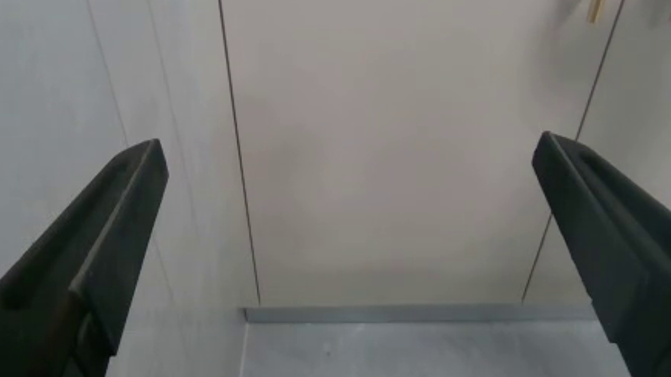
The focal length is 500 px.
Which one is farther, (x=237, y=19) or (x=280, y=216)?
(x=280, y=216)

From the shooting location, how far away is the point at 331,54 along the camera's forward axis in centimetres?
60.0

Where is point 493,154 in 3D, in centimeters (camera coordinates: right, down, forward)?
(21.9, -4.8, 70.7)

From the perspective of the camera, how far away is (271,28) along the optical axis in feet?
1.87

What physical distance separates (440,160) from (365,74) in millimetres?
176

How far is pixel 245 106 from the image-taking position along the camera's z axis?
630mm

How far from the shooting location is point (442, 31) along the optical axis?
23.14 inches

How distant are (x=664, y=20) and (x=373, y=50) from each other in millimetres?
327

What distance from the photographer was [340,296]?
2.907ft

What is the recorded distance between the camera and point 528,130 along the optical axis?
683 millimetres

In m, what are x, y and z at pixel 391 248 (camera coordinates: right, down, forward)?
(0.090, 0.096, 0.822)

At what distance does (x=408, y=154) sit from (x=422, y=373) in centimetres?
36.2

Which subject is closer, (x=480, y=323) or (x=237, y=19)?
(x=237, y=19)

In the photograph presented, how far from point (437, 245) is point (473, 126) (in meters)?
0.23

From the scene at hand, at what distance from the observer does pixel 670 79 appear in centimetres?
61.4

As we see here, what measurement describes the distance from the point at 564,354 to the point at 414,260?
0.943 feet

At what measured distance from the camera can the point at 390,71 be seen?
61.9cm

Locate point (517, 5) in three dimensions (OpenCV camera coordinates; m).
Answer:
(0.207, -0.209, 0.573)

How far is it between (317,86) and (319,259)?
12.45 inches

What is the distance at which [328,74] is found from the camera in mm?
616
